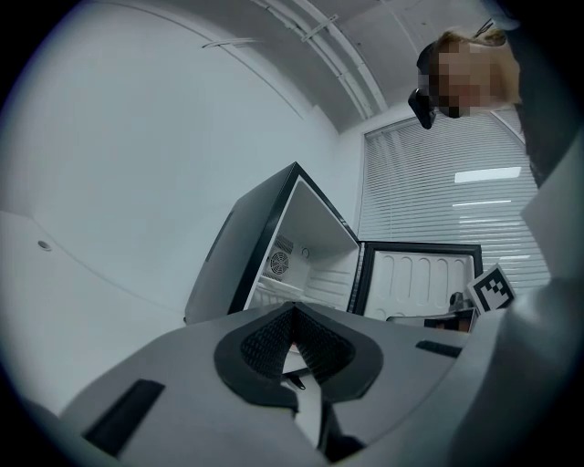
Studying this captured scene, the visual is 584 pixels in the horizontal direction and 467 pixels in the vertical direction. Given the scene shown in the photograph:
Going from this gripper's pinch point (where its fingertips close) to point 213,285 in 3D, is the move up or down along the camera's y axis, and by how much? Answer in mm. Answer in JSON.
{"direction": "down", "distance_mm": 57}

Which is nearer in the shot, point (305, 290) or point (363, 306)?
point (363, 306)

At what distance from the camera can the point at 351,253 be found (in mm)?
507

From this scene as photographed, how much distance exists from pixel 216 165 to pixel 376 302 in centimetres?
77.2

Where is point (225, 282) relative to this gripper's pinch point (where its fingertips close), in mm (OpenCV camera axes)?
(-126, 33, 115)

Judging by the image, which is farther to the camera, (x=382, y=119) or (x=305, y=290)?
(x=382, y=119)

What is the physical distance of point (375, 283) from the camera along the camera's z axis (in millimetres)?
405

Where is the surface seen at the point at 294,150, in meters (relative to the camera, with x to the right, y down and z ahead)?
(0.015, -0.537, 0.798)

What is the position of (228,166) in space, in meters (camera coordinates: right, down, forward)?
(-0.269, -0.288, 0.521)

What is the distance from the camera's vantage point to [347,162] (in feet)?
3.189

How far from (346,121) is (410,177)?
4.289 feet

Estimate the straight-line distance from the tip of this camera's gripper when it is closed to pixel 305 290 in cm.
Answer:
49.3

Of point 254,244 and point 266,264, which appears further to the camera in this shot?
point 266,264

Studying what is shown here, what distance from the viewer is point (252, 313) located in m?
0.084

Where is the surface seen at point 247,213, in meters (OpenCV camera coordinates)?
(-0.108, -0.049, 0.325)

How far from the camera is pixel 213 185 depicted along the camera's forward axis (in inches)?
18.84

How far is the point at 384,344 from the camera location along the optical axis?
4.7 centimetres

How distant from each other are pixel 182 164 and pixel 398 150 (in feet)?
3.959

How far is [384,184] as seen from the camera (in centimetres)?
67.9

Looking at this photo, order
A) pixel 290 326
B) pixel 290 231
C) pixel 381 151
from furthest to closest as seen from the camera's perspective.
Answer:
pixel 381 151 > pixel 290 231 > pixel 290 326

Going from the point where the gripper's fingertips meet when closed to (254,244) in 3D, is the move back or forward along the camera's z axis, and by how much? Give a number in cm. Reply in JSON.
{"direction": "forward", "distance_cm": 10.8}

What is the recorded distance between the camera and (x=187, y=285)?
1.280 ft

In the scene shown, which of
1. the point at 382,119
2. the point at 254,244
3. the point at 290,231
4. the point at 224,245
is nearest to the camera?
the point at 254,244

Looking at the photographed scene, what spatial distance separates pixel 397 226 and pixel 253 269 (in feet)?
2.074

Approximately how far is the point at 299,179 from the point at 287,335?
284 millimetres

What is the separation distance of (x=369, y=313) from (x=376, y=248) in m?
0.225

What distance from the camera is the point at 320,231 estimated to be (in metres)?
0.465
